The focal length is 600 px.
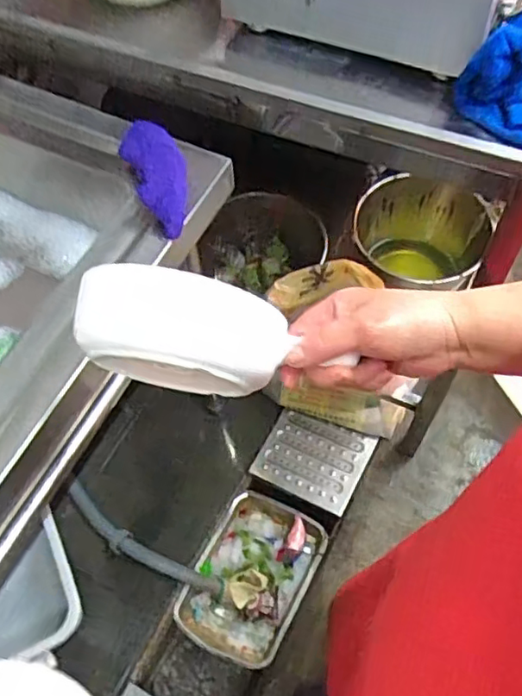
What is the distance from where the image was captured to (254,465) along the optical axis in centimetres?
139.9

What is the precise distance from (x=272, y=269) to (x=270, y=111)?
2.581ft

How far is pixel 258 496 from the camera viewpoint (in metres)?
1.379

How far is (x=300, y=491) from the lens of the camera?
1346 millimetres

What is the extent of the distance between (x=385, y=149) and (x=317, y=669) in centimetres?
99.3

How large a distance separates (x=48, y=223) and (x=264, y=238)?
0.678 meters

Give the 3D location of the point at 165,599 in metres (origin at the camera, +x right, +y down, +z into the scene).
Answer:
(-0.211, 0.559, 1.264)

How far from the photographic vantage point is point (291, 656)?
3.883ft

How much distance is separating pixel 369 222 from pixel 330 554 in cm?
84.2

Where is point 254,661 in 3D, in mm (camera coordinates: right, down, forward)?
(-15, 676, 1217)

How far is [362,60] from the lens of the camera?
753mm

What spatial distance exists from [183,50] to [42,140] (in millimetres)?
242

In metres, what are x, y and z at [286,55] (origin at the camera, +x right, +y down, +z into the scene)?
(0.033, -0.361, 0.789)

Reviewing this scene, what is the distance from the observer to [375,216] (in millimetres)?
1559

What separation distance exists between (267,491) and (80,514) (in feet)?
1.400

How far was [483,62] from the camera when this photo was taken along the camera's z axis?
25.97 inches

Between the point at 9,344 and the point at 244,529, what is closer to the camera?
the point at 9,344

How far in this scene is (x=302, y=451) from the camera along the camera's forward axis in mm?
1395

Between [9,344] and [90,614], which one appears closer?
[9,344]

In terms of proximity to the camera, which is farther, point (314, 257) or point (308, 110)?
point (314, 257)

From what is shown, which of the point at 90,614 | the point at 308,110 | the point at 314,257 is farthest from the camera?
the point at 314,257

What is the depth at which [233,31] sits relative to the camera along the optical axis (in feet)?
2.742

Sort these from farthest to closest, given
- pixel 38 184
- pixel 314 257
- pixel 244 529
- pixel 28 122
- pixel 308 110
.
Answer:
pixel 314 257 → pixel 244 529 → pixel 38 184 → pixel 28 122 → pixel 308 110
